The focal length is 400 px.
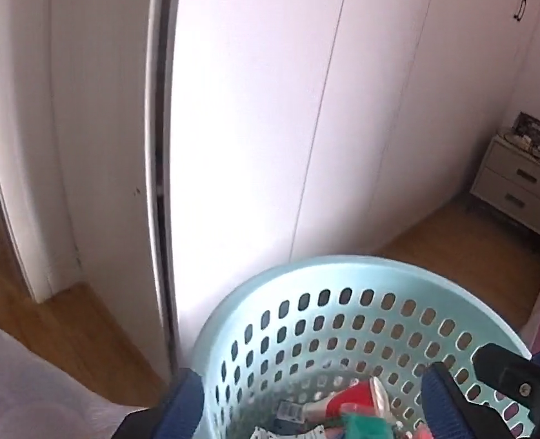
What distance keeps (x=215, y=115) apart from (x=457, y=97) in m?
1.052

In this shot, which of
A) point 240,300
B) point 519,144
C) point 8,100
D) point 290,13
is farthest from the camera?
point 519,144

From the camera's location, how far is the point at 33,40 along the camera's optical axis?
2.544ft

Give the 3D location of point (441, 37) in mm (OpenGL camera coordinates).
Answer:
(467, 537, -973)

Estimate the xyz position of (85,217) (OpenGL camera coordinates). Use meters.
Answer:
(-0.481, 0.018, -0.957)

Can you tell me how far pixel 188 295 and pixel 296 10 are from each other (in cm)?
54.9

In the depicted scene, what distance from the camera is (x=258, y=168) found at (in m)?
0.723

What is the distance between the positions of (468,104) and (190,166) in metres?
1.261

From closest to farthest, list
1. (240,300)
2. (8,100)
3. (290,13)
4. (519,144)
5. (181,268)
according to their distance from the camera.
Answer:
(240,300)
(290,13)
(181,268)
(8,100)
(519,144)

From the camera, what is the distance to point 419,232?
5.383 feet

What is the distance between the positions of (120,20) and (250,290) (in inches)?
18.88

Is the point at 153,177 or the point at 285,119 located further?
the point at 285,119

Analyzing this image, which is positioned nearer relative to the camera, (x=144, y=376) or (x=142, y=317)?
(x=142, y=317)

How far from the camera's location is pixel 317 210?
976 mm

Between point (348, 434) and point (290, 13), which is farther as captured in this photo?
point (290, 13)

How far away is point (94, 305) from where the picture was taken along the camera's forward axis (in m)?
1.126

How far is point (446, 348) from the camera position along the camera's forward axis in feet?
1.065

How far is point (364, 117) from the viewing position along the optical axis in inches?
36.05

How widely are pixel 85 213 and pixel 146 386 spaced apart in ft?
1.531

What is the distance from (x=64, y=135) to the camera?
89.2cm

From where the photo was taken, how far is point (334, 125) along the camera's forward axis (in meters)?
0.842

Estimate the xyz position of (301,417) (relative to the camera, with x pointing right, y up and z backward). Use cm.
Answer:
(2.8, -19.0, -35.0)

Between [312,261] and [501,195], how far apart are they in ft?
5.945
